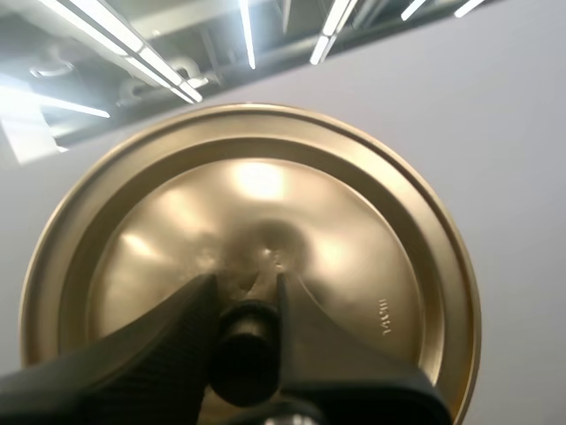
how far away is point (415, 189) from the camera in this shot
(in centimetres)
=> approximately 12.9 cm
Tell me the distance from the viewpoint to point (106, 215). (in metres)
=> approximately 0.130 m
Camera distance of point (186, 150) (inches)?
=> approximately 5.1 in
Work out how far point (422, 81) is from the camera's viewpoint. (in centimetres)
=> approximately 37.7 cm
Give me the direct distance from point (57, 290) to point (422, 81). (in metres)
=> approximately 0.383 m
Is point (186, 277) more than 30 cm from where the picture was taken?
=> no
